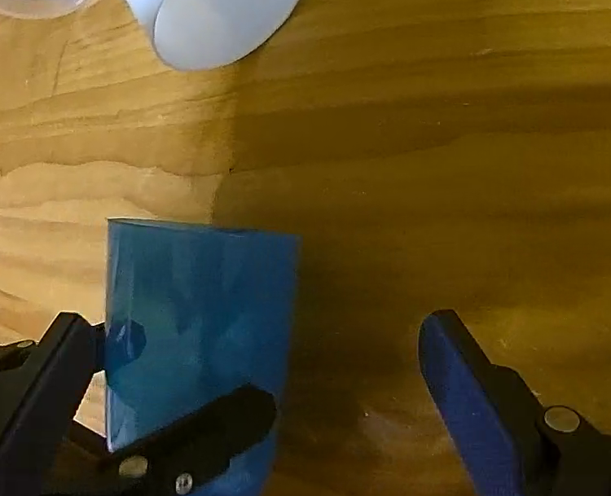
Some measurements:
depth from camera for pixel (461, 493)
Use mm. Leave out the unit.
155

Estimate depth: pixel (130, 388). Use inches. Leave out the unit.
5.3

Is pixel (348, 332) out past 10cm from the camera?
yes

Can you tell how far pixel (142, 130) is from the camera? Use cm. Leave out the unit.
22.6

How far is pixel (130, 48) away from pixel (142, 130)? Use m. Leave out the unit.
0.048

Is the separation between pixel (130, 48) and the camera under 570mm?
yes

